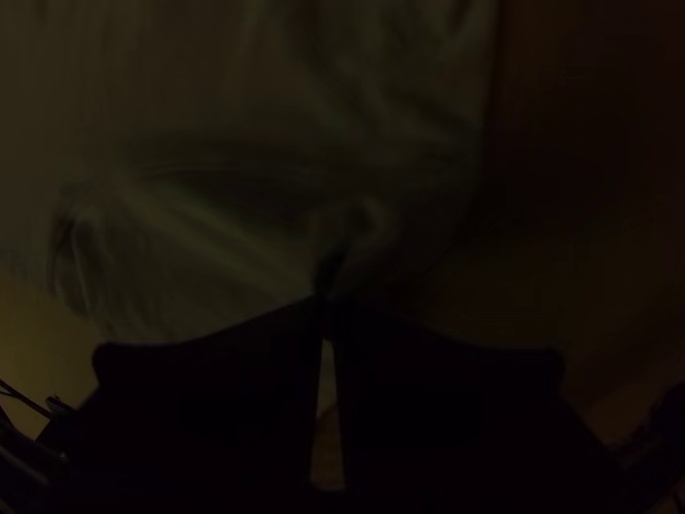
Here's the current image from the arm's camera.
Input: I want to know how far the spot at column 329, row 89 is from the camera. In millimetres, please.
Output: 107 mm.
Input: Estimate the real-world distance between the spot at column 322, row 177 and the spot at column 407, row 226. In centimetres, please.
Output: 3.6 cm.
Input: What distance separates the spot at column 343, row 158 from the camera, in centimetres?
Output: 11.7 cm.
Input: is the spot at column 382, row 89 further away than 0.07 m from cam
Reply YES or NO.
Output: YES.
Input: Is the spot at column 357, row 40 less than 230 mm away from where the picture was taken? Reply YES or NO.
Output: YES.
